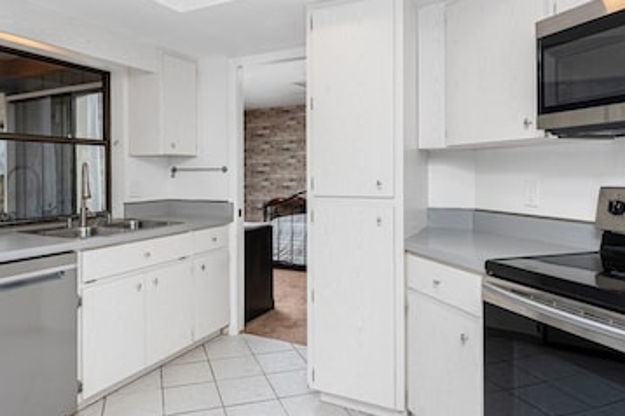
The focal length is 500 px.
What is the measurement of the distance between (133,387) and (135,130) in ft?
5.64

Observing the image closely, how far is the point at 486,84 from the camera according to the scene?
7.45 feet

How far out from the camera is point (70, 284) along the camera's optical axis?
7.78 feet

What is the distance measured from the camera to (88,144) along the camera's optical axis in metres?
3.34

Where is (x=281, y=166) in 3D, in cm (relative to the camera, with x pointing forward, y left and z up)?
(861, 56, 74)

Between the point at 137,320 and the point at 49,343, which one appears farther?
the point at 137,320

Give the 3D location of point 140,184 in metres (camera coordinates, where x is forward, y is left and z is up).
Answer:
(3.65, 1.31, 0.19)

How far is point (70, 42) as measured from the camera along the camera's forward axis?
8.87ft

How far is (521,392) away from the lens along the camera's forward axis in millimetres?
1669

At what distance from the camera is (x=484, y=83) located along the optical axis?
2.28 m

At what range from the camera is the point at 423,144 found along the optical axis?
2621 mm

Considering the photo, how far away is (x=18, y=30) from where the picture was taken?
2400 mm

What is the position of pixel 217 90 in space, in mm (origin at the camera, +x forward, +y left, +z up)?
(3713, 740, 915)

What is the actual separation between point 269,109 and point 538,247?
7.00 metres

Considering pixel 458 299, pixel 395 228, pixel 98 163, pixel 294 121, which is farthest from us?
pixel 294 121

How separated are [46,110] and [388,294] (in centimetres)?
241

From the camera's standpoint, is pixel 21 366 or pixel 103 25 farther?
pixel 103 25

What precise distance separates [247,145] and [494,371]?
738 cm

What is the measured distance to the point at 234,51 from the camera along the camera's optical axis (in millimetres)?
3512

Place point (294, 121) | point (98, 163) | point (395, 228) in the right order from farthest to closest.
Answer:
point (294, 121)
point (98, 163)
point (395, 228)

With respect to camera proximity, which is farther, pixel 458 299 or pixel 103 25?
pixel 103 25

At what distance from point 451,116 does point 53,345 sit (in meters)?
2.21

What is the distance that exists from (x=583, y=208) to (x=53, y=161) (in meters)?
3.03
